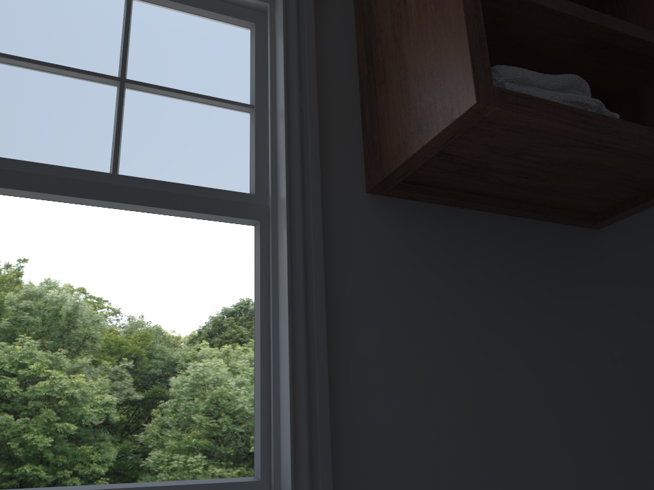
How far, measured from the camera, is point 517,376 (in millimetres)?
1243

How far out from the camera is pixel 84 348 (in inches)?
500

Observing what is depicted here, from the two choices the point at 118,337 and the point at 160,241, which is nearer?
the point at 118,337

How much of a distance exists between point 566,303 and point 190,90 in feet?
7.56

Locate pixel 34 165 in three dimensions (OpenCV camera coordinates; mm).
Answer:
(-500, -137, 1037)

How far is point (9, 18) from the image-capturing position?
2.85 m

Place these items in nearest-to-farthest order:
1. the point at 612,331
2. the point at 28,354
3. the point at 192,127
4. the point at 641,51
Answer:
the point at 641,51 < the point at 612,331 < the point at 192,127 < the point at 28,354

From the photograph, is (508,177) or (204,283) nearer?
(508,177)

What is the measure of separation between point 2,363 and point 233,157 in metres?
11.1

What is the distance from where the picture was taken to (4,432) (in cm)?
1150

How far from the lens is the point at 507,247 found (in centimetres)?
135

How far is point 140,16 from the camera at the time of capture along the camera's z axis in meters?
3.11

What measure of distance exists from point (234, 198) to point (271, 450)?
47 cm

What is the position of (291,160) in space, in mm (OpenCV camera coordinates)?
(-67, -160, 1155)

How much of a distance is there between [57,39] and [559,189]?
2.56 m

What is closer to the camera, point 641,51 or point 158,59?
point 641,51

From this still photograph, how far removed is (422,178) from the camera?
48.1 inches

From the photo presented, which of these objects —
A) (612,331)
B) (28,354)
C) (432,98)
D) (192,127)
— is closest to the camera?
(432,98)

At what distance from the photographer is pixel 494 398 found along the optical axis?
120 cm

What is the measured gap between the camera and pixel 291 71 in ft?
4.01

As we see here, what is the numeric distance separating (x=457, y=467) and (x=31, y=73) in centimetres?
263

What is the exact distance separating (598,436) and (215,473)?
39.9 feet

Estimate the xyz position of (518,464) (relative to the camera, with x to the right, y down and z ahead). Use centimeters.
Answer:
(37, 43, 118)
